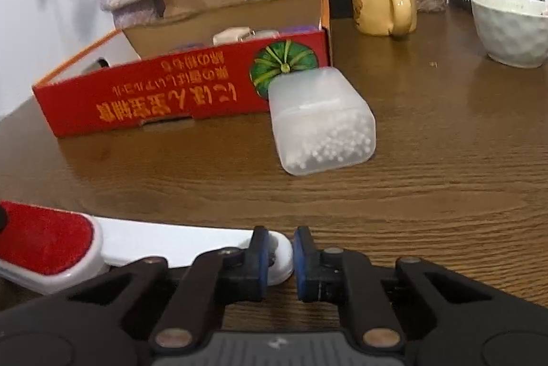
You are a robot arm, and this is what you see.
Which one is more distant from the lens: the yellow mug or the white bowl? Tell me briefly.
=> I'd go with the yellow mug.
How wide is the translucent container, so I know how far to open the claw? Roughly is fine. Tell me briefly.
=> Somewhere near 0.06m.
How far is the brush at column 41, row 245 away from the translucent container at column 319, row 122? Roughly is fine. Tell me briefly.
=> Straight line: 0.18m.
